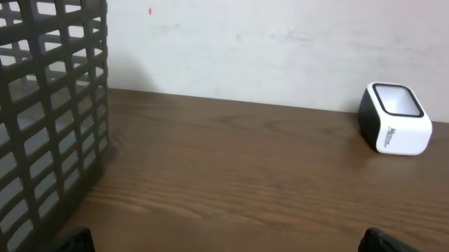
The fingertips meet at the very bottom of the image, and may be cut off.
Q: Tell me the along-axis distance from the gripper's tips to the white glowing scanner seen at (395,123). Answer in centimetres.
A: around 33.9 cm
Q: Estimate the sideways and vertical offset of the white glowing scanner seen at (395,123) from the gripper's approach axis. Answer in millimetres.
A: right: 270 mm; down: 89 mm
